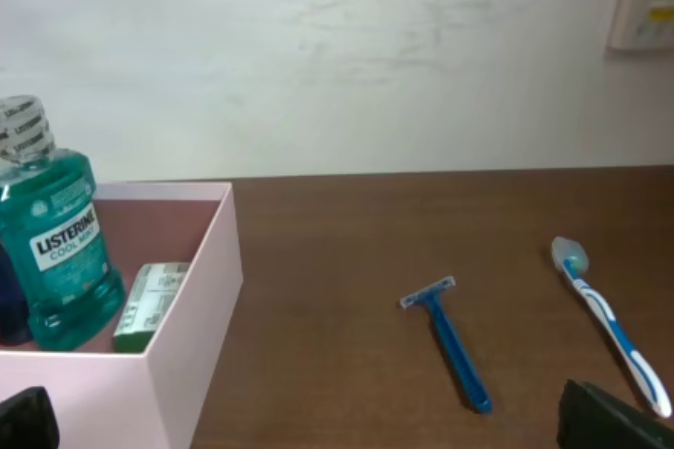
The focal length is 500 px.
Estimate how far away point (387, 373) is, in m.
0.332
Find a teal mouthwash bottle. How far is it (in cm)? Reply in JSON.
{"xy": [38, 194], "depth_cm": 30.7}
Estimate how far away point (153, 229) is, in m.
0.412
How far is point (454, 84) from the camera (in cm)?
57.3
